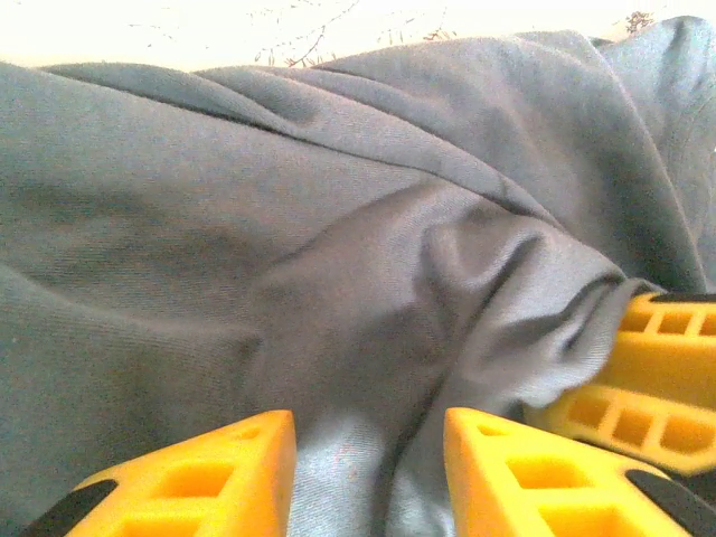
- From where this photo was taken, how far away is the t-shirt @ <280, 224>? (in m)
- 0.124 m
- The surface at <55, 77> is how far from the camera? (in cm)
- 11.5 cm
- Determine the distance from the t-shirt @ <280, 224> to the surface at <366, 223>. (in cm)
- 2.5 cm
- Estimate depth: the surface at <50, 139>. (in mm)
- 112 mm
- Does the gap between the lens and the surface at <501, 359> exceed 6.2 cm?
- yep
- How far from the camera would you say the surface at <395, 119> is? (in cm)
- 14.5 cm
